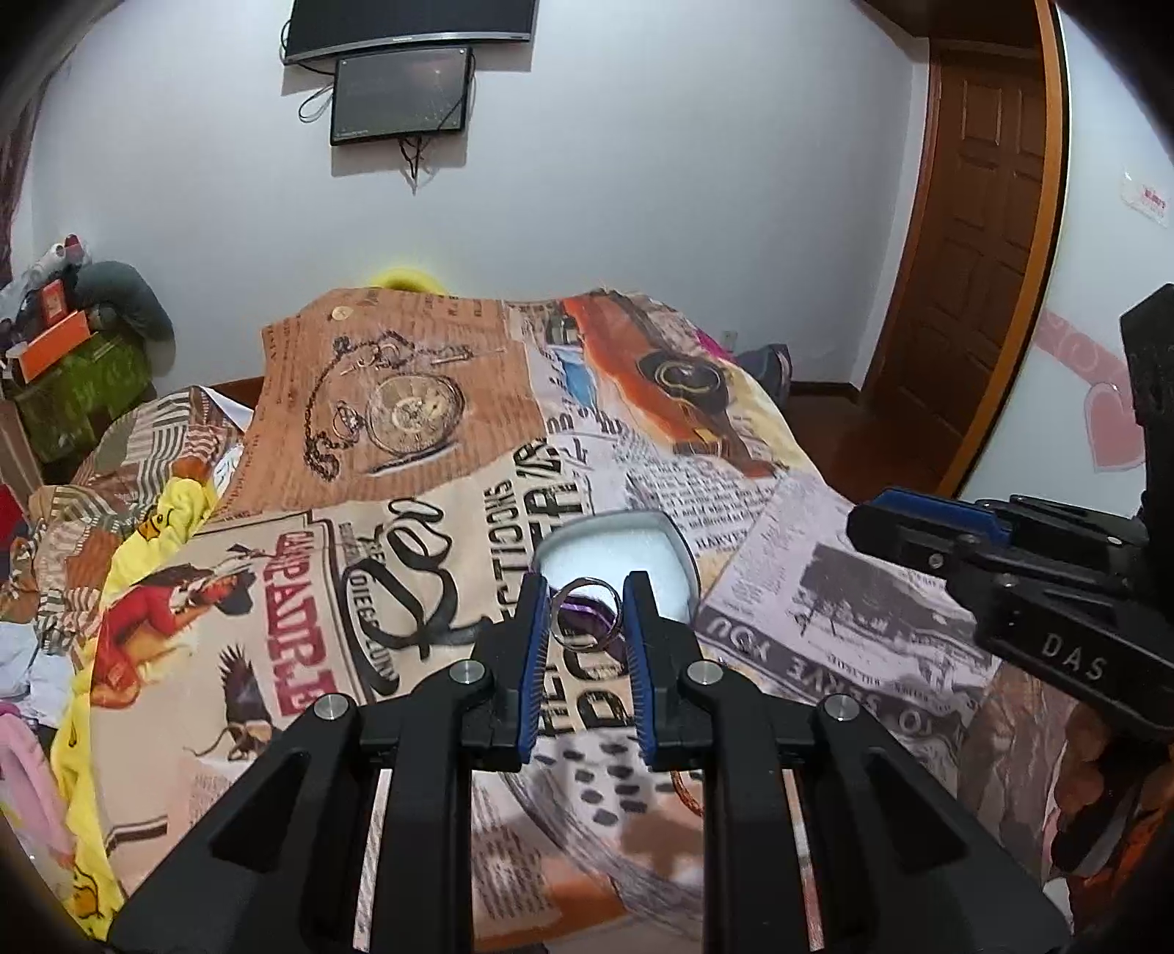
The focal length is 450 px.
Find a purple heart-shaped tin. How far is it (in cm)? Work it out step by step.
Pixel: (654, 555)
Edges: (548, 536), (699, 573)
Apparent span = √((699 - 548)² + (573 - 536)²) = 155 px
True span ≈ 9.4 cm
Distance from the camera = focal length · true span / apparent span = 450 · 9.4 / 155 = 27.3 cm
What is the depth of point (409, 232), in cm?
115.8
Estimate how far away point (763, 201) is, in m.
1.364
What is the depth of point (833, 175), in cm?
132.9
